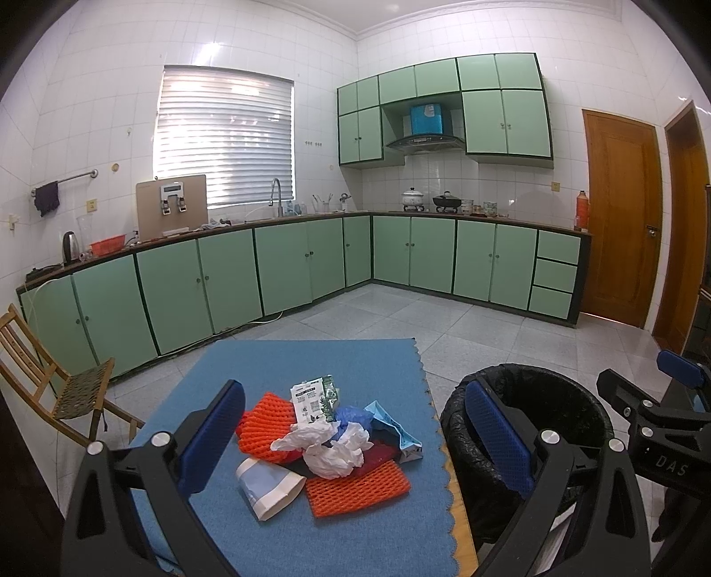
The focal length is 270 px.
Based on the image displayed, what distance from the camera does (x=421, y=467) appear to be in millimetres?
324

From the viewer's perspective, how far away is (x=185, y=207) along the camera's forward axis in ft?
4.882

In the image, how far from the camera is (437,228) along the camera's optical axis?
2.219m

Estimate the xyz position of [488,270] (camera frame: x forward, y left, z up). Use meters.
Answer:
(2.020, -1.078, 0.254)

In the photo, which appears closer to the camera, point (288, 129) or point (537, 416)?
point (537, 416)

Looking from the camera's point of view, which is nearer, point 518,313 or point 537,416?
point 537,416

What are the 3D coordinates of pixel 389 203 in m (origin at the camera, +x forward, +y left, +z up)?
(2.987, -0.394, 1.140)

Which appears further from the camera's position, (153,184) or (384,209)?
(384,209)

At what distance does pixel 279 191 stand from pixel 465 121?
68.96 inches

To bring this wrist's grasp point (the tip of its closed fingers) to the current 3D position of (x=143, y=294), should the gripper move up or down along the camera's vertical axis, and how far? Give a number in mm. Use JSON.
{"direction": "up", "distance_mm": 80}

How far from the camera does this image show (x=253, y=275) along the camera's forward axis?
182.7cm

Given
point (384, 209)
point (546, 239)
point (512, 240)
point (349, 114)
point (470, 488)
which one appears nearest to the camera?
point (470, 488)

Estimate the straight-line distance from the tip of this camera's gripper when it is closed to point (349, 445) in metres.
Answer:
0.225

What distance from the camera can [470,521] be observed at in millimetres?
304

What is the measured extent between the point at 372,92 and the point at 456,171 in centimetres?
121.4

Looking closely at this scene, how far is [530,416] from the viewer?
0.468m

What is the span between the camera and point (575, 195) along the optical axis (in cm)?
167.0

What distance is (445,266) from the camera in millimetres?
2278

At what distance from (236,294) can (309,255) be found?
0.686 meters

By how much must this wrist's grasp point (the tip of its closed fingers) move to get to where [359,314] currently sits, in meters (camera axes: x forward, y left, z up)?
(1.987, -0.034, -0.064)

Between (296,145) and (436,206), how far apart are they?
150.1cm

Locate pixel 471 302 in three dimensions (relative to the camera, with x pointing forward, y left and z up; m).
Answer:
(2.228, -1.010, -0.006)

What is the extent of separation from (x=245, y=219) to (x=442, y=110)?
2.105 meters

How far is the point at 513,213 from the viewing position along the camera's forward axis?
2.122m

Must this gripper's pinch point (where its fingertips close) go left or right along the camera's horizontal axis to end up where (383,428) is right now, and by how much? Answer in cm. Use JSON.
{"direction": "right", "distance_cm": 4.1}

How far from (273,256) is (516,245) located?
1.845 metres

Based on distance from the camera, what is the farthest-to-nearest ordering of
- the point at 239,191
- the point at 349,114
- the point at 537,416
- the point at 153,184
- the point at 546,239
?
the point at 349,114
the point at 239,191
the point at 546,239
the point at 153,184
the point at 537,416
